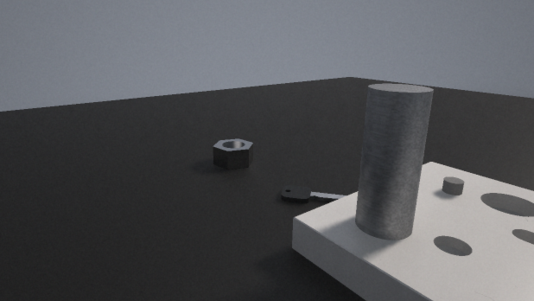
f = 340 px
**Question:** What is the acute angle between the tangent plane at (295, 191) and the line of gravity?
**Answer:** 90 degrees

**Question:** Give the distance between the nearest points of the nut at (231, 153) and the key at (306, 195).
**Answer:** 5.3cm

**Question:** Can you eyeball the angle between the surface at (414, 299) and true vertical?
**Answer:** 0 degrees

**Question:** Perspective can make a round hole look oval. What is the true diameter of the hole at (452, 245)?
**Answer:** 1.6cm

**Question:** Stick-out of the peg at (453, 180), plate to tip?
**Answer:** 0.8cm

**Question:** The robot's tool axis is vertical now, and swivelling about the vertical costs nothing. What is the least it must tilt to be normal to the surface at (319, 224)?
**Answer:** 0 degrees

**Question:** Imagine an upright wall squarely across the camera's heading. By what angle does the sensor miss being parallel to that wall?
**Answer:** 19 degrees

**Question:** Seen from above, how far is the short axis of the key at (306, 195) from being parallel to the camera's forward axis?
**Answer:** 12 degrees

